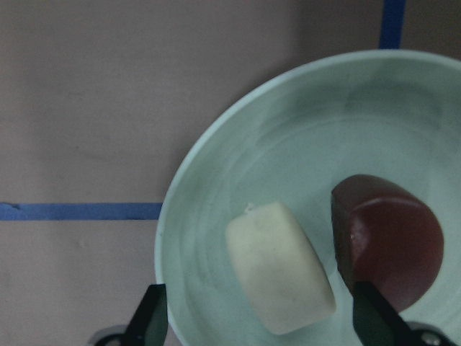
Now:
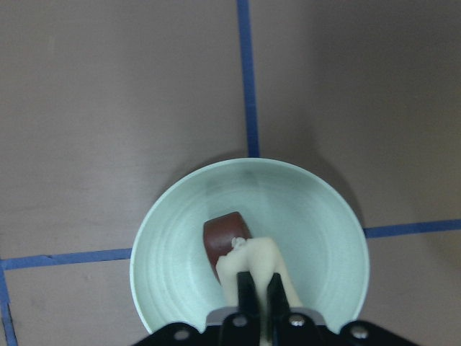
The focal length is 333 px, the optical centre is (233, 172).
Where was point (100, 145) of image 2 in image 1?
[106, 11]
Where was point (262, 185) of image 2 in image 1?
[399, 111]
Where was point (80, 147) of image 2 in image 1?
[68, 11]
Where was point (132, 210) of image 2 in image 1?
[160, 139]
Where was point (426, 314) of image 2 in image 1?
out of view
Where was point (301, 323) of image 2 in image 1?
on the gripper
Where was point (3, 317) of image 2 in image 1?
out of view
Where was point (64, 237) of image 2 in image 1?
[40, 176]
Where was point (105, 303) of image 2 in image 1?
[107, 284]
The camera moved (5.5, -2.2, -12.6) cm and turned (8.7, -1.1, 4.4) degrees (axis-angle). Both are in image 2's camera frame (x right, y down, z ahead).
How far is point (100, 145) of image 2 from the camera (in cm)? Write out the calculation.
Match in image 1: (106, 11)
Lens distortion: small
Corrected for the turn = (106, 11) rotated by (-8.7, 1.1, -4.4) degrees = (111, 79)
Shift in y = 79 − 145 = -66 px
Pixels from centre = 79 − 172 = -93 px
Depth = (focal length × move down − pixels from centre × move ahead) ÷ shift = (333 × (-2.2) − (-93) × (-12.6)) ÷ (-66) = (-732.6 − 1171.8) ÷ (-66) = -1904.4 ÷ (-66) = 28.9 cm
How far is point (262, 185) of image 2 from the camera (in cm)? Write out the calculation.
Match in image 1: (399, 111)
Lens distortion: small
Corrected for the turn = (399, 111) rotated by (-8.7, 1.1, -4.4) degrees = (401, 149)
Shift in x = 401 − 262 = 139 px
Pixels from centre = 401 − 233 = 168 px
Depth = (focal length × move right − pixels from centre × move ahead) ÷ shift = (333 × 5.5 − 168 × (-12.6)) ÷ 139 = (1831.5 − (-2116.8)) ÷ 139 = 3948.3 ÷ 139 = 28.4 cm
